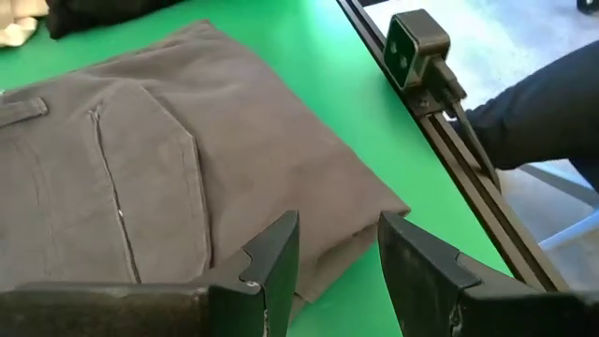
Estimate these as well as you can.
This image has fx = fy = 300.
[request] How far into the scene is pixel (333, 81), counting from the camera?
[reply] 10.8 inches
[request] Under 5.7 inches from the camera, pixel (43, 74)? (yes/no)
[reply] no
[request] Depth to pixel (460, 262), please.
[reply] 2.6 inches
[request] What's the depth to pixel (362, 280)?
[reply] 7.2 inches
[request] depth of pixel (489, 235)
[reply] 7.5 inches
[request] how about pixel (405, 34), is it farther than 4 inches from the camera
(yes/no)
[reply] yes
